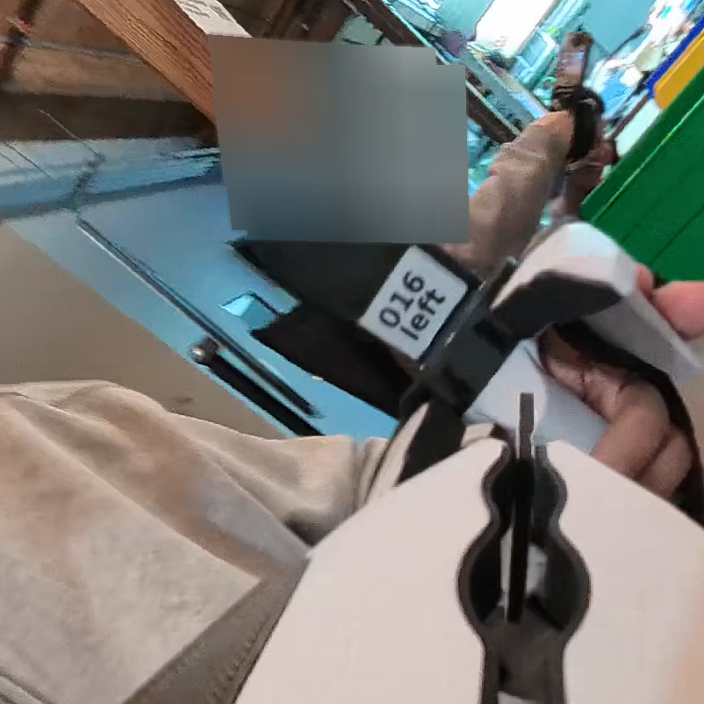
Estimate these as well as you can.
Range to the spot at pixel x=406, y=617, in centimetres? 8 cm.
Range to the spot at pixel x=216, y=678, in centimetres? 8 cm.
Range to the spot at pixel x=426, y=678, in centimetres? 7 cm.
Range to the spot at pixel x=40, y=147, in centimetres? 535 cm.
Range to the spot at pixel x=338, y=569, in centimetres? 9 cm.
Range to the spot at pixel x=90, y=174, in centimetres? 499 cm.
